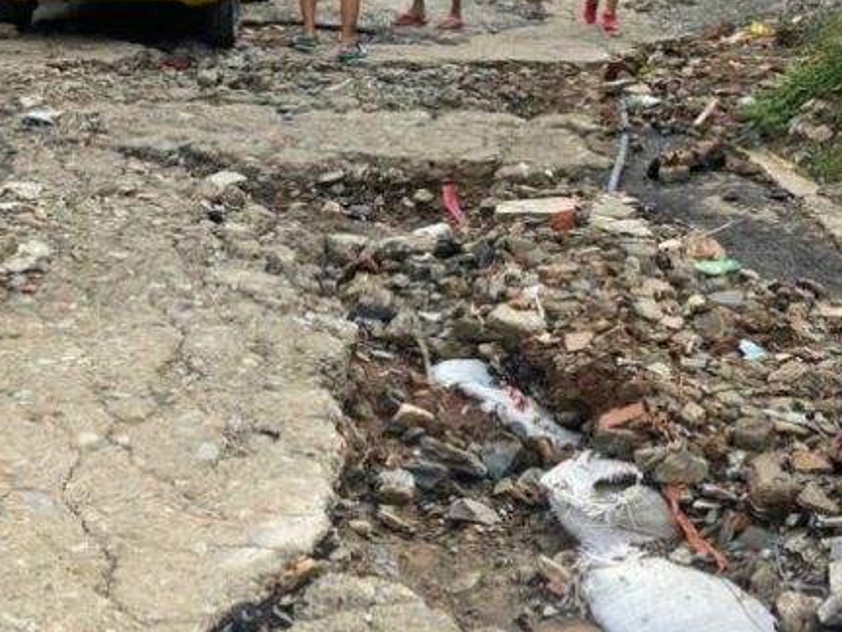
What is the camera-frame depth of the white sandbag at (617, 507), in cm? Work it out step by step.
Opposite edges: (545, 501), (666, 501)
Physical size parallel to the image plane ~ 26.4 cm
Apparent size = 666 - 545 = 121 px
Focal length ~ 1540 px
Distance = focal length * physical size / apparent size = 1540 * 26.4 / 121 = 336.0 cm
